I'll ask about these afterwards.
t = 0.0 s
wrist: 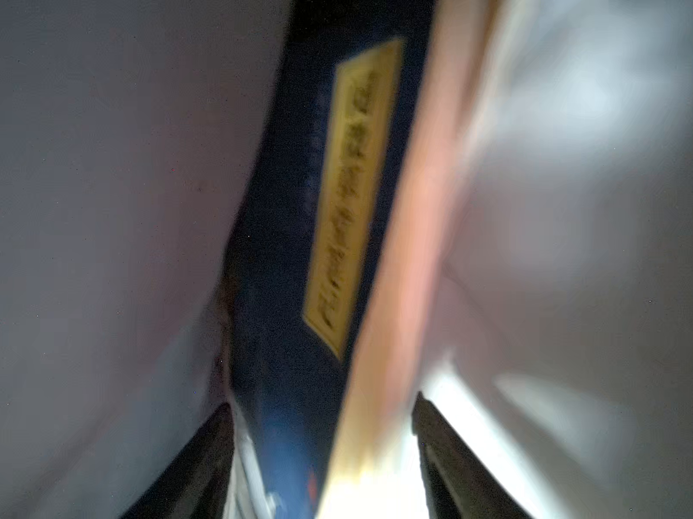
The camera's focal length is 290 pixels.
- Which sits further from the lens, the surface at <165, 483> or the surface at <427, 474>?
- the surface at <427, 474>
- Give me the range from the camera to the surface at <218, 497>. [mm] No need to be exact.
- 82 mm
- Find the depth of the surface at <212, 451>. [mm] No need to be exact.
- 75 mm
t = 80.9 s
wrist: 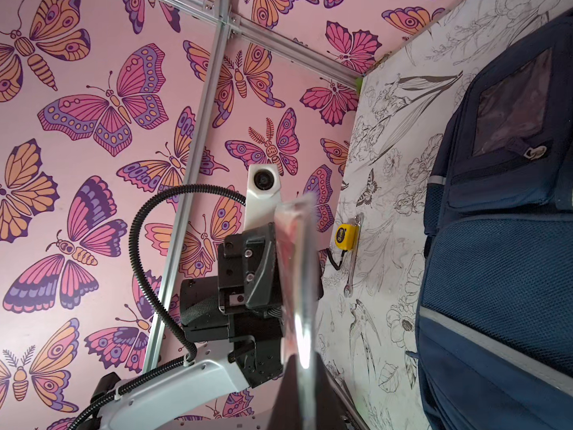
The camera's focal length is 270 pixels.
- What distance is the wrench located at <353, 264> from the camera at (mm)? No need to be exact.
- 594 mm
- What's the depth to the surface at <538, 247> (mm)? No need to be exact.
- 190 mm
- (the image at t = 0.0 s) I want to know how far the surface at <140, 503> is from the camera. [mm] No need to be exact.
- 58 mm
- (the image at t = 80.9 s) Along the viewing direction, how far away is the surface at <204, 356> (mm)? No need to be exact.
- 362 mm
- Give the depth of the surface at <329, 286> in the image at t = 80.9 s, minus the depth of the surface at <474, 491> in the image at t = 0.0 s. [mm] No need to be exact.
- 620 mm
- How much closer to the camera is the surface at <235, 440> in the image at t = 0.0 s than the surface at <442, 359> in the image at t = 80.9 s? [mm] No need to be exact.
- 80 mm
